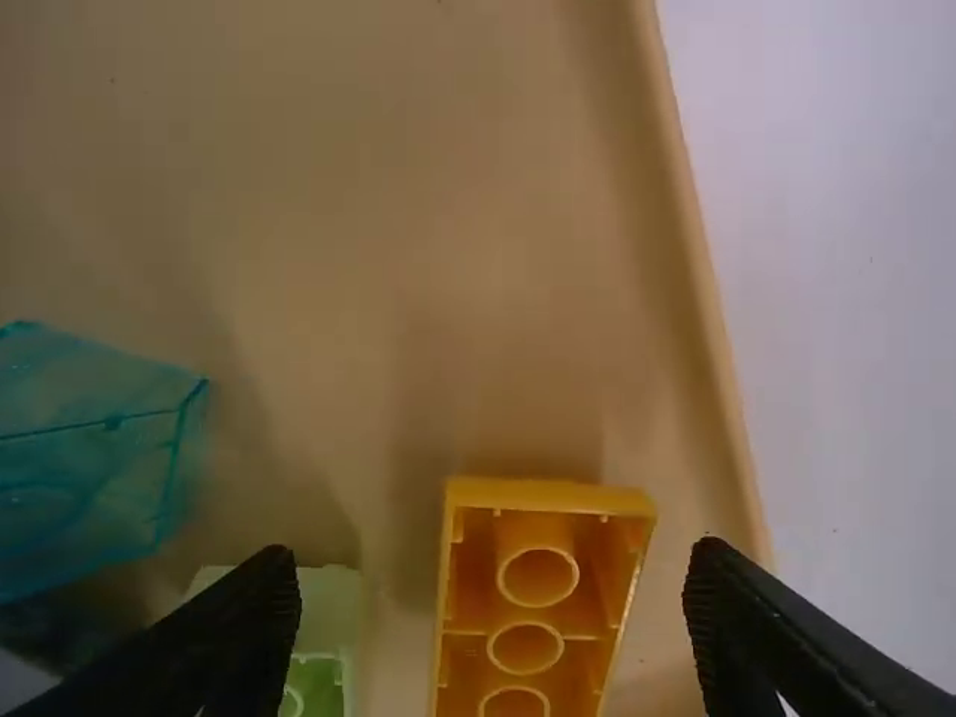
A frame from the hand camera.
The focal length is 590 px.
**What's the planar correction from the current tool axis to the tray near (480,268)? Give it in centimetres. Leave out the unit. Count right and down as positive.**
-0.2, -4.5

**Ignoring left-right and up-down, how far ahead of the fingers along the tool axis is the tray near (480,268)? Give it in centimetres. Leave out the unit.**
2.2

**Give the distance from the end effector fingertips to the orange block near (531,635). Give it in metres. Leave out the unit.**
0.015

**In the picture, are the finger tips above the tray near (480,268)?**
no

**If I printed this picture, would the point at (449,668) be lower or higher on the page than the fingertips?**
lower

